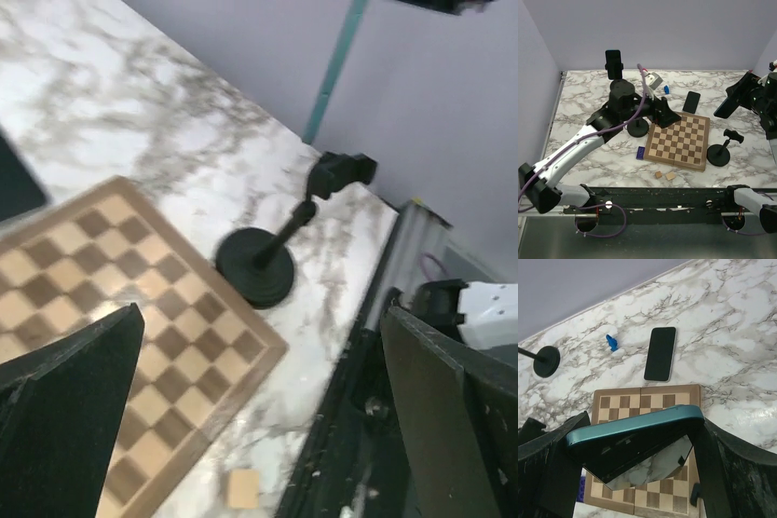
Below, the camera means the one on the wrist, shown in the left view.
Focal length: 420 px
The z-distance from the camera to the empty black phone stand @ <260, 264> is 531 millimetres.
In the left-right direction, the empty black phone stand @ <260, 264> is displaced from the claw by 17 millimetres to the left.
